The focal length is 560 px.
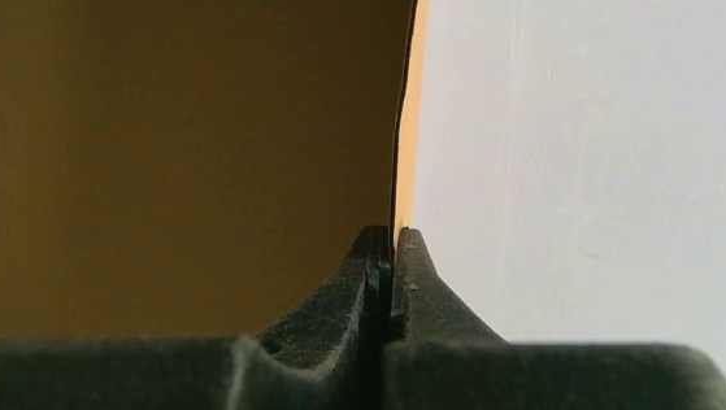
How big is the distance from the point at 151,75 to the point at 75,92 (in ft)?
0.086

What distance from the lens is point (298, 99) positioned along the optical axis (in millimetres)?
173

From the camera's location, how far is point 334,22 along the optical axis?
16.8 centimetres

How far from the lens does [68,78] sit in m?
0.185

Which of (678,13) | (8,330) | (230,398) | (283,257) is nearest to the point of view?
(230,398)

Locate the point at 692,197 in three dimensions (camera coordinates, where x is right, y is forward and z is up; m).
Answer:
(0.270, 0.438, 0.005)

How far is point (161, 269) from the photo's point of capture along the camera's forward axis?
186mm

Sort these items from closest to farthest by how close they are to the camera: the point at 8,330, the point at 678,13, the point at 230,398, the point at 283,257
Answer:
1. the point at 230,398
2. the point at 283,257
3. the point at 8,330
4. the point at 678,13

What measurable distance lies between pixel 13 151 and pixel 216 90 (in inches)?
2.79

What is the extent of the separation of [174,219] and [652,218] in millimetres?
403

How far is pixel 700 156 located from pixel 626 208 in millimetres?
72

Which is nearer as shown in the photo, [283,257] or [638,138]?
[283,257]

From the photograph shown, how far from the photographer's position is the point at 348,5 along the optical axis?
0.544 ft

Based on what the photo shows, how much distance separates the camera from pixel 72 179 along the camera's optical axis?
18.8 cm

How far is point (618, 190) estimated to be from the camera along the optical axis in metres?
0.458

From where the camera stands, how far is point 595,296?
1.556 ft

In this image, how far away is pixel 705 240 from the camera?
43.9 cm

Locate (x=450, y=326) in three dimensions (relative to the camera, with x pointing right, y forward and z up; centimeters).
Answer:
(1.3, 8.2, -1.8)

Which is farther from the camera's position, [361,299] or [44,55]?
[44,55]

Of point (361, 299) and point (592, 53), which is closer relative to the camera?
point (361, 299)

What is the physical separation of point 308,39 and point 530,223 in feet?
1.175

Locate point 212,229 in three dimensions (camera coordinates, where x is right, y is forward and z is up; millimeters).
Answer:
(-47, 182, -7)

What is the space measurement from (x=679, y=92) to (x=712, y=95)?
2.4cm
